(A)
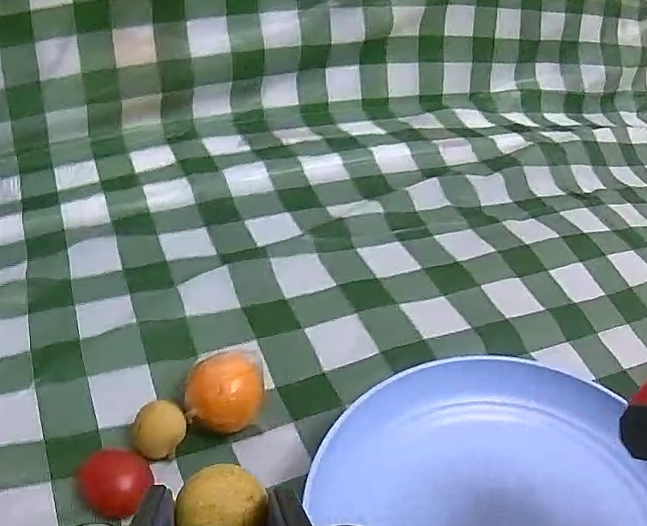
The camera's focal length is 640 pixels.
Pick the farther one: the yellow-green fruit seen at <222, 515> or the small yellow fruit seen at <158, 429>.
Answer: It would be the small yellow fruit.
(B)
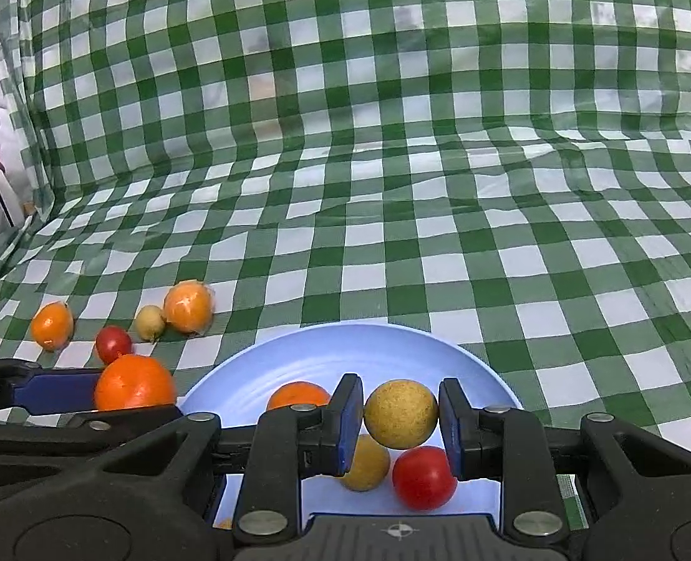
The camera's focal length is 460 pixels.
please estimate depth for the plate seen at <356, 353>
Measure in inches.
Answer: Around 11.3in.
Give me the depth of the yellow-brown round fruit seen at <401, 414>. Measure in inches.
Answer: Somewhere near 4.9in.
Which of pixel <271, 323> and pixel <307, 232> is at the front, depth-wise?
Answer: I'd say pixel <271, 323>.
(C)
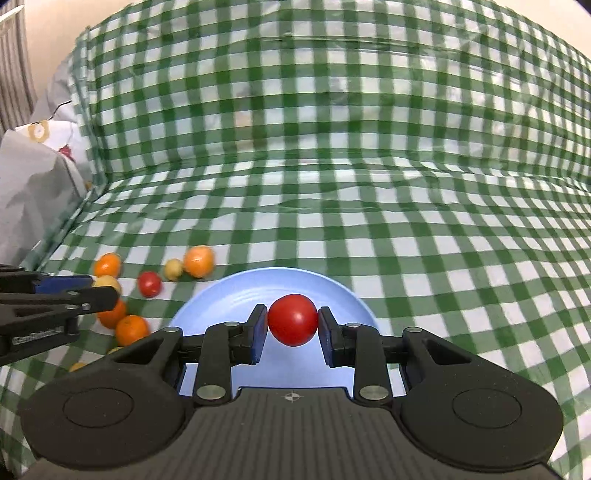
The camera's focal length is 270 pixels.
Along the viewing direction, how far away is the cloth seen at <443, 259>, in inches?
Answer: Maybe 12.6in.
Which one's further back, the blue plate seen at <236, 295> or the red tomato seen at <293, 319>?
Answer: Farther: the blue plate
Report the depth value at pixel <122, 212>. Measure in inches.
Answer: It's roughly 16.8in from the lens.
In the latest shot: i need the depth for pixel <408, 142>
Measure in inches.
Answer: Estimated at 19.9in.
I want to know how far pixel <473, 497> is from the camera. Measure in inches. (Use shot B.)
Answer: Roughly 8.0in from the viewpoint.
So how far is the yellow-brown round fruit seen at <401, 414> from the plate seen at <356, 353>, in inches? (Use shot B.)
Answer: Somewhere around 6.4in.
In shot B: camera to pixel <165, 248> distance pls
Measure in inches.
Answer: Its depth is about 17.5in.
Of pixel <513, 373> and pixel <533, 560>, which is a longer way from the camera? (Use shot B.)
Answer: Pixel <513, 373> sits farther back.
